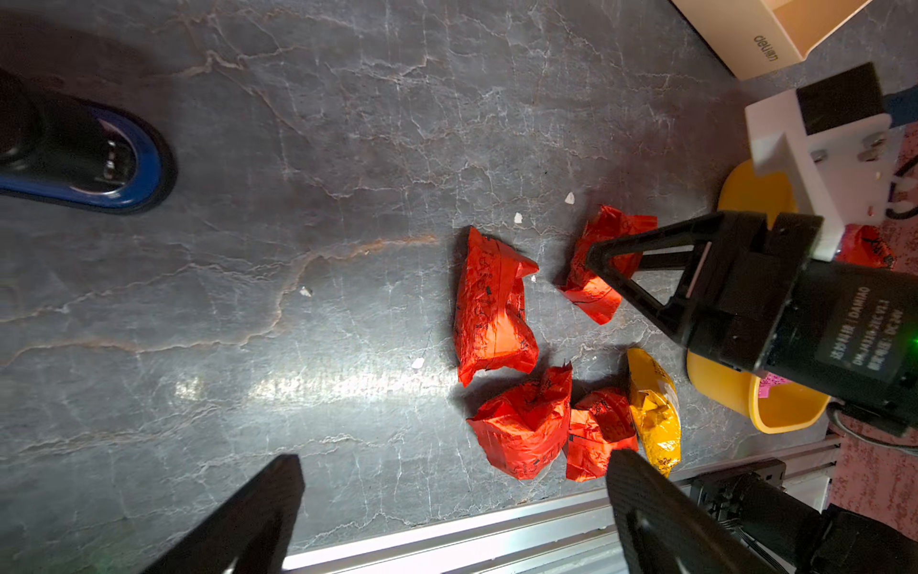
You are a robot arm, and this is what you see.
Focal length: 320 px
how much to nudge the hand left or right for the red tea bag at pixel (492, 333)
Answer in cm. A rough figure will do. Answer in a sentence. Measured left/right from the fingertips, the red tea bag at pixel (492, 333) sits 2 centimeters to the right.
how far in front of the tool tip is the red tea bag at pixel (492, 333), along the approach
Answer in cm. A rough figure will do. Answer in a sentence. Along the tool axis, the red tea bag at pixel (492, 333) sits beyond the tool tip by 10 centimeters.
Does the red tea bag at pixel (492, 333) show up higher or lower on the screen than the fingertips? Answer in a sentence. The red tea bag at pixel (492, 333) is higher in the shot.
